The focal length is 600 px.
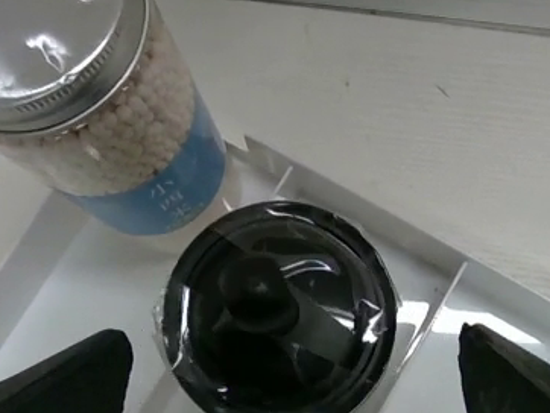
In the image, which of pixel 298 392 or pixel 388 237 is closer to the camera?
pixel 298 392

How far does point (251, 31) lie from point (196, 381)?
20.4cm

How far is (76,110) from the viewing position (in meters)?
0.142

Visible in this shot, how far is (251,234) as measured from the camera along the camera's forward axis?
158 mm

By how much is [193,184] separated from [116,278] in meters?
0.089

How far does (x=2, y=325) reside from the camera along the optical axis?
0.890 ft

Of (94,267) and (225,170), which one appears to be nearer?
(225,170)

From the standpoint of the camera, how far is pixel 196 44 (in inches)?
12.11

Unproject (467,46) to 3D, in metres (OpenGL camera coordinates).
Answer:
(0.093, 0.077, -0.293)

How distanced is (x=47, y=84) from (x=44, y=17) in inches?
0.62

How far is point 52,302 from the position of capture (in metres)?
0.275

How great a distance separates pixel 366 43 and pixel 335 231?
0.550ft

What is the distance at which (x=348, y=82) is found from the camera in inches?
11.55

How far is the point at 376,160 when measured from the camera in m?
0.280

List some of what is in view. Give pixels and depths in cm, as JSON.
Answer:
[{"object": "black-lidded bottle", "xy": [278, 316], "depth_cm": 14.5}]

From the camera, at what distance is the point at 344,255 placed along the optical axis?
15.4cm

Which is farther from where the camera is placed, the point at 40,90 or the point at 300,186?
the point at 300,186

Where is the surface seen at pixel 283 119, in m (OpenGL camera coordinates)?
(0.004, 0.041, -0.292)
